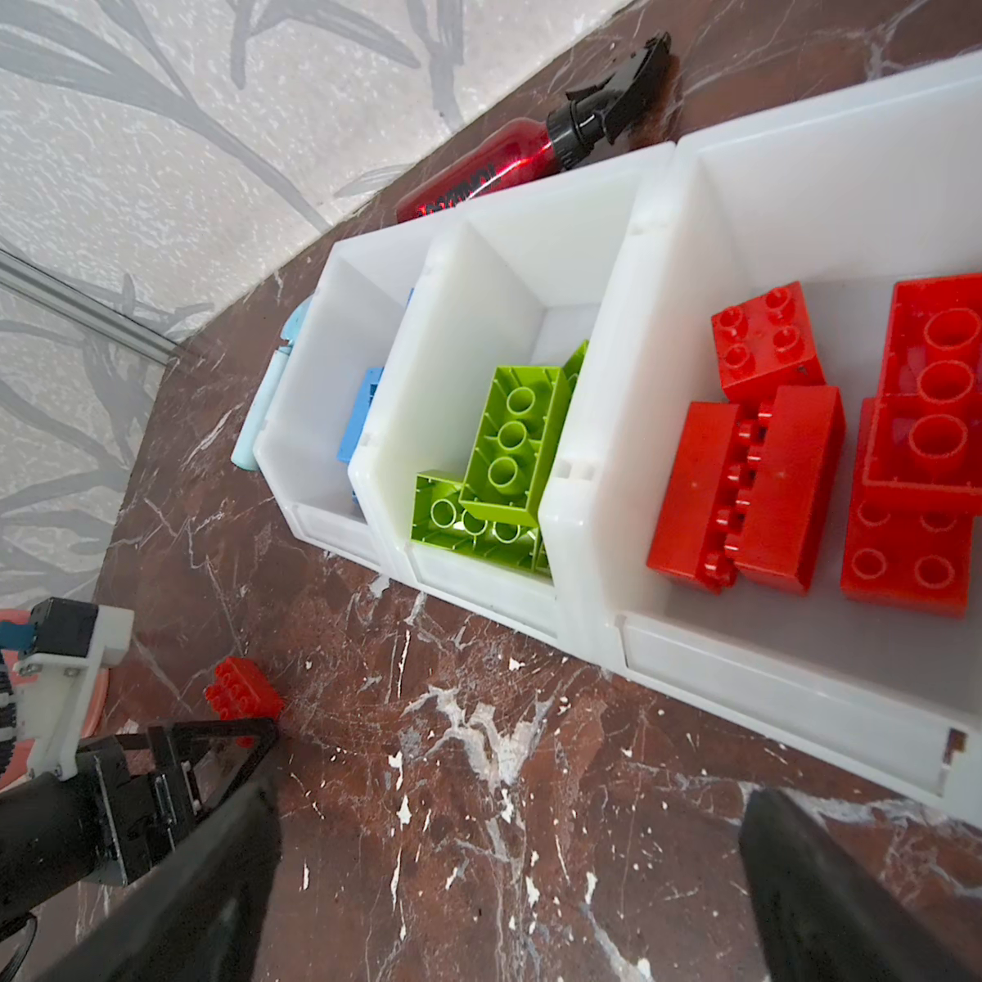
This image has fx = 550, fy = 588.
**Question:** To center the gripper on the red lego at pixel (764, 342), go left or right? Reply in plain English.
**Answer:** Compared with the jaws, the red lego at pixel (764, 342) is off to the right.

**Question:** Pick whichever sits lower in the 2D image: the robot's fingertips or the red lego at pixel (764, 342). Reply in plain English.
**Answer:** The robot's fingertips are lower in the 2D image.

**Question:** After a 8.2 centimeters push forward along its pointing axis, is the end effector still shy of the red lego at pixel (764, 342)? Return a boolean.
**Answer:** True

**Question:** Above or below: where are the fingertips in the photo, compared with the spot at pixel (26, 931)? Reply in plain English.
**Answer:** In the photo, the fingertips are above the spot at pixel (26, 931).

